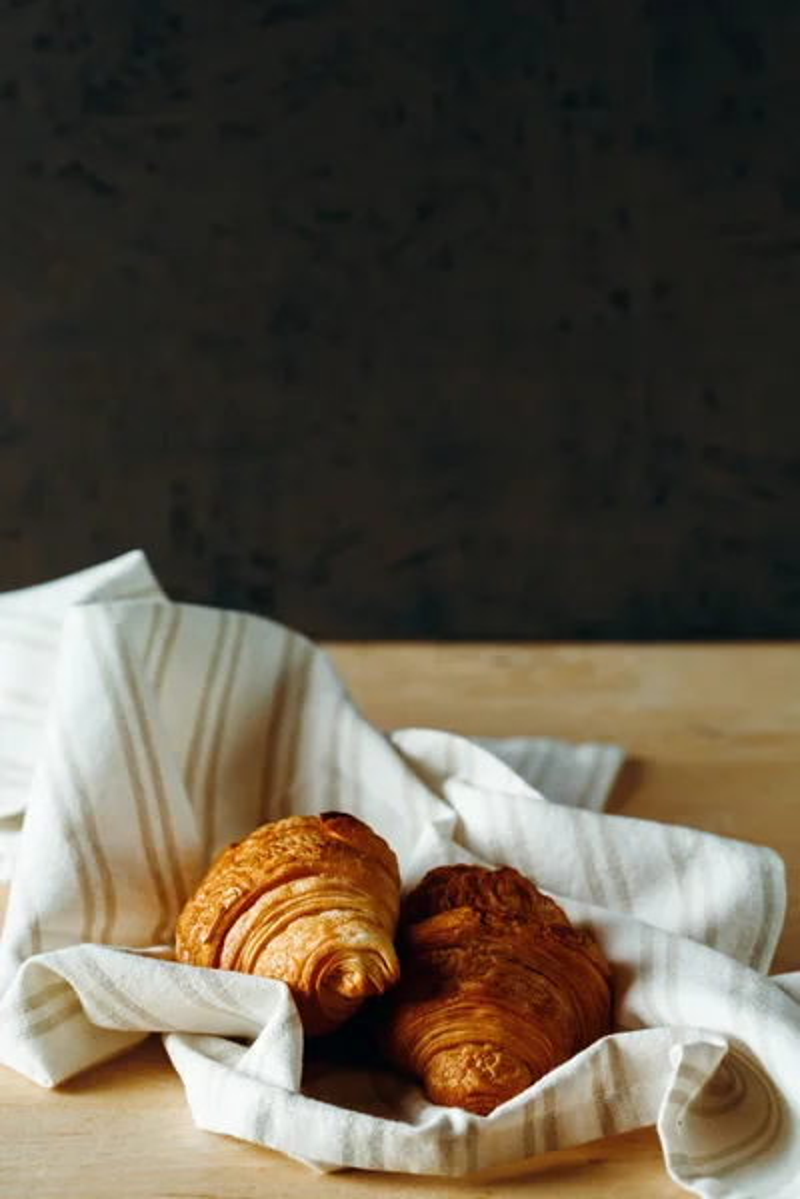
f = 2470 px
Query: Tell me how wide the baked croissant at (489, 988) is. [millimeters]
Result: 85 mm
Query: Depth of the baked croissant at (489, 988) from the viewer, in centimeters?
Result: It's about 98.7 cm away.
